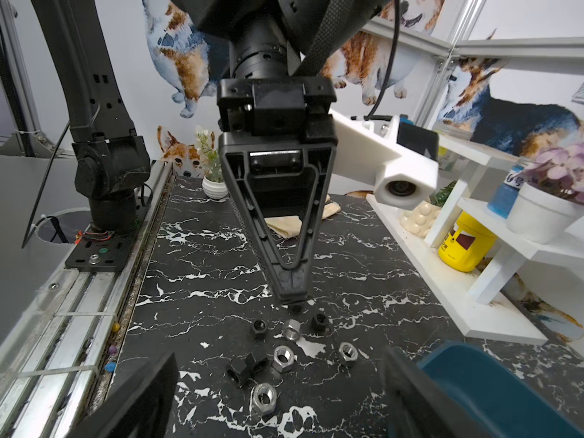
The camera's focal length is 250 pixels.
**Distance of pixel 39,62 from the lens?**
49.3 centimetres or so.

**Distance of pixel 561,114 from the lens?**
50.7 centimetres or so.

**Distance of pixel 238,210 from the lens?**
15.0 centimetres or so.

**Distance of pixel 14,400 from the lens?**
19.7 centimetres or so.

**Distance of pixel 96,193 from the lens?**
33.4 centimetres or so.

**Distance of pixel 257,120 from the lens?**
15.1 centimetres or so.

